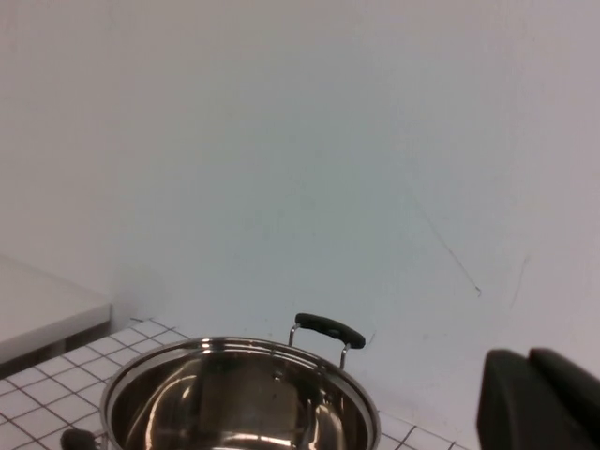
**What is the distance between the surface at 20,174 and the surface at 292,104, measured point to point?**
49 cm

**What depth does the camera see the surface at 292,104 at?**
64 cm

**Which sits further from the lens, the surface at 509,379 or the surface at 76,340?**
the surface at 76,340

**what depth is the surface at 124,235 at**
81 cm

